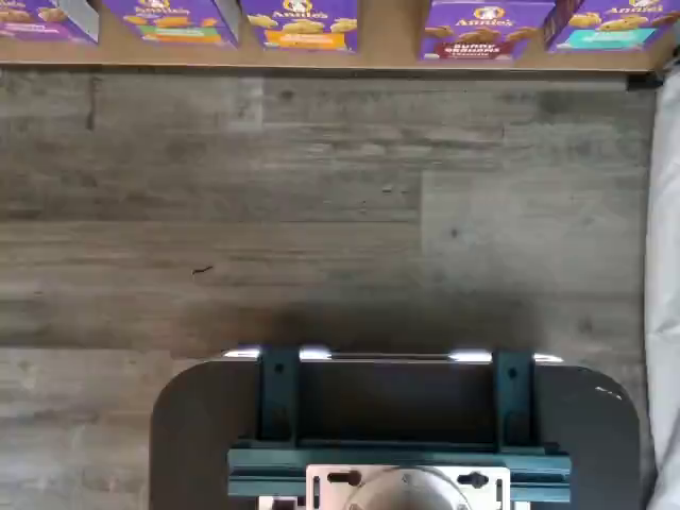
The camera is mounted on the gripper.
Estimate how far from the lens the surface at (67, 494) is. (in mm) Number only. 1007
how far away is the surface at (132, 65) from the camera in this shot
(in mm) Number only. 997
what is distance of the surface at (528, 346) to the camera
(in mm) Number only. 993
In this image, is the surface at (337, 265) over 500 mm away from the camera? Yes
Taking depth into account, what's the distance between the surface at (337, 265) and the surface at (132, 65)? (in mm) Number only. 442
